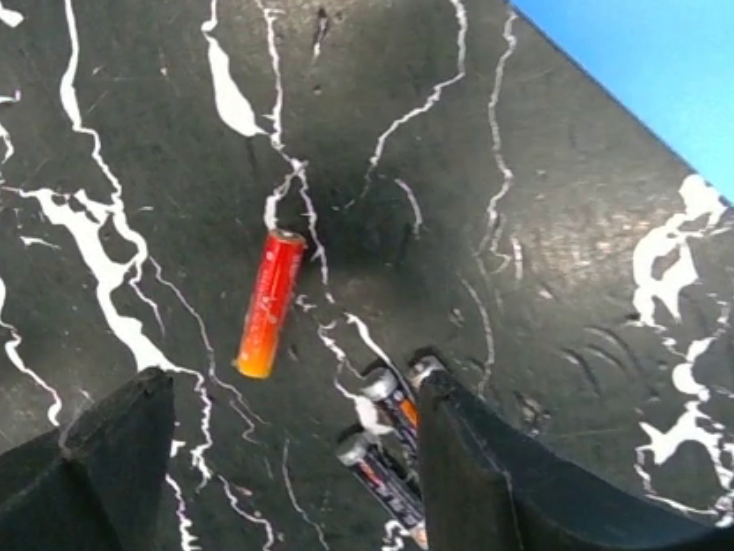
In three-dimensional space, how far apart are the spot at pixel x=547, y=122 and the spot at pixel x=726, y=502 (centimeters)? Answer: Somewhere around 12.8 cm.
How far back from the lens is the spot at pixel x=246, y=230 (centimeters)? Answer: Looks like 21.4 cm.
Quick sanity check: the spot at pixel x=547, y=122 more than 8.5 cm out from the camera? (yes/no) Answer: Yes.
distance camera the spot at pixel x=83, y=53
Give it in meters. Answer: 0.201 m from the camera.
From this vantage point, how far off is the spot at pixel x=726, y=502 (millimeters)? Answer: The camera is 233 mm from the spot at pixel x=726, y=502.
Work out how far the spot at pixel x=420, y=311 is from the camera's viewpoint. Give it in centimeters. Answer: I'd say 21.9 cm.
